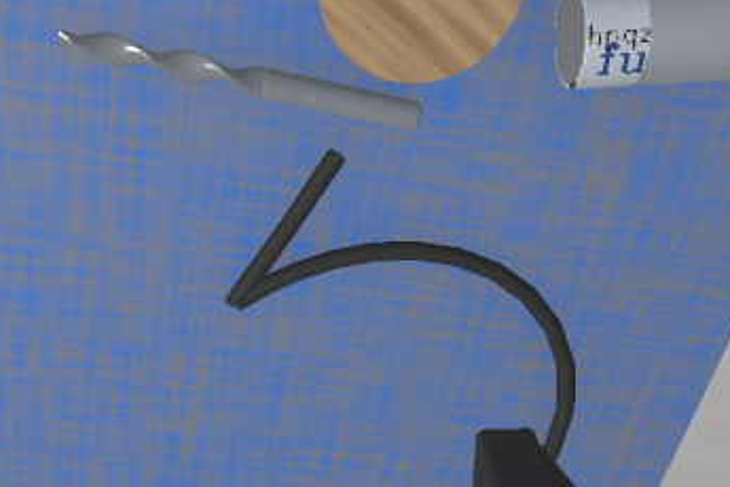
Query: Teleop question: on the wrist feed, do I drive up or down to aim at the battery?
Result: Up.
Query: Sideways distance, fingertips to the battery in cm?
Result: 10 cm right.
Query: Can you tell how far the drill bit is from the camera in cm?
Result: 24 cm.
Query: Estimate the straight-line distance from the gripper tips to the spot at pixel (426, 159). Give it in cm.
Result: 17 cm.
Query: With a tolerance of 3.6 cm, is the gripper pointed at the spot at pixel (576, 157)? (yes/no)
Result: No.
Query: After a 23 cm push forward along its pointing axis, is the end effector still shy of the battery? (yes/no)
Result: No.
